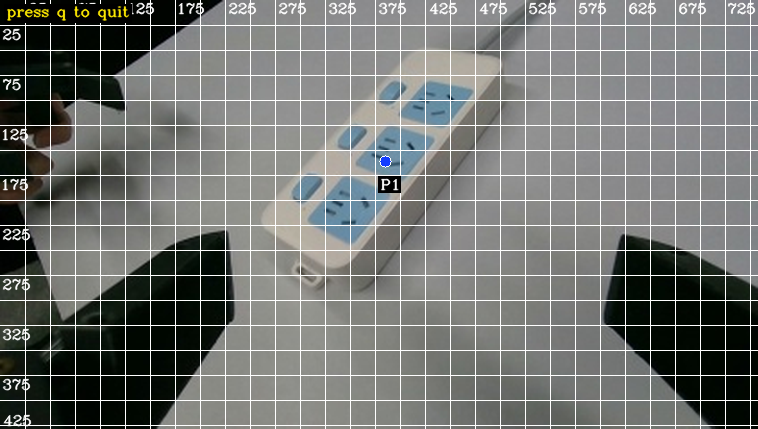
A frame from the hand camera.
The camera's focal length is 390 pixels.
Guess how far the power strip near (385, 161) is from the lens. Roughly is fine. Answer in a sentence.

The camera is 0.22 meters from the power strip near (385, 161).

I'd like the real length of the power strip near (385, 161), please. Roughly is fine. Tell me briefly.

Probably 0.18 meters.

